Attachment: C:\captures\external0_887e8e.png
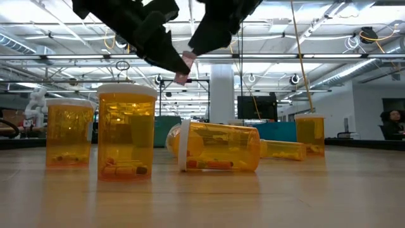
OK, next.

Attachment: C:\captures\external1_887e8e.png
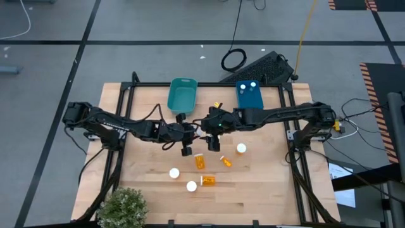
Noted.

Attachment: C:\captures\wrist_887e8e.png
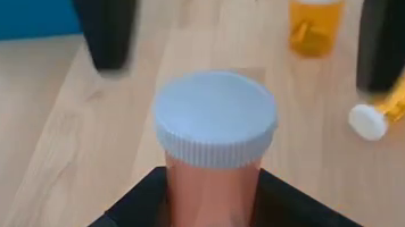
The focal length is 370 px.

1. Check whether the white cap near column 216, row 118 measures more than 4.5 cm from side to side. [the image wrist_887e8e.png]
no
